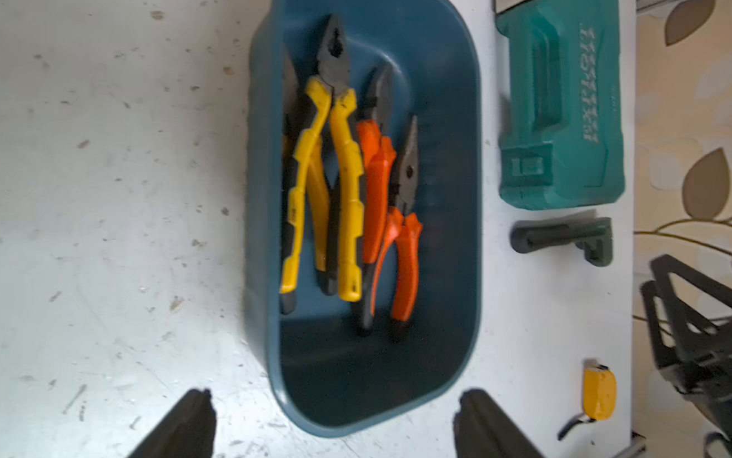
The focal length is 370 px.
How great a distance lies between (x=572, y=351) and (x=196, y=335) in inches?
18.88

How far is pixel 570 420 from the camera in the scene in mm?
513

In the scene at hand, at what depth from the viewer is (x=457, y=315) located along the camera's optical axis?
27.8 cm

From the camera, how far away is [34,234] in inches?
6.36

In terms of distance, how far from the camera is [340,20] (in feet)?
0.78

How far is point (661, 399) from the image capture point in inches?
26.99

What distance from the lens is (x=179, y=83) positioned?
19.7 centimetres

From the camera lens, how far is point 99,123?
174 millimetres

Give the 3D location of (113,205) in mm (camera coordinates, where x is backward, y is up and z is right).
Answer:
(-180, 11, -130)

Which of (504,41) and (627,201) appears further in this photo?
(627,201)

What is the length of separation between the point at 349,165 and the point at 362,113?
2.22 inches

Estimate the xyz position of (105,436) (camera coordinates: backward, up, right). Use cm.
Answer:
(-18.6, -9.7, -13.2)

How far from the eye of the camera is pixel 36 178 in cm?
16.0

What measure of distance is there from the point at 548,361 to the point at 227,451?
386mm

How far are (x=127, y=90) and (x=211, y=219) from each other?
0.255 ft

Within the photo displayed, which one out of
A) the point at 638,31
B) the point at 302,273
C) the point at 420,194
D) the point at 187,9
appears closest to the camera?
the point at 187,9

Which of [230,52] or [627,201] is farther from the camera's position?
[627,201]

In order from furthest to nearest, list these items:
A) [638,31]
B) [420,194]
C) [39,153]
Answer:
[638,31] → [420,194] → [39,153]

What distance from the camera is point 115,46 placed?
6.92 inches

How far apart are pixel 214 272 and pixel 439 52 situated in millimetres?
212

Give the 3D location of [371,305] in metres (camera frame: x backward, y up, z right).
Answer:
(-0.272, -0.050, 0.003)

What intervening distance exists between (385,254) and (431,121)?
0.10 metres

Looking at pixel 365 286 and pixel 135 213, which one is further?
pixel 365 286
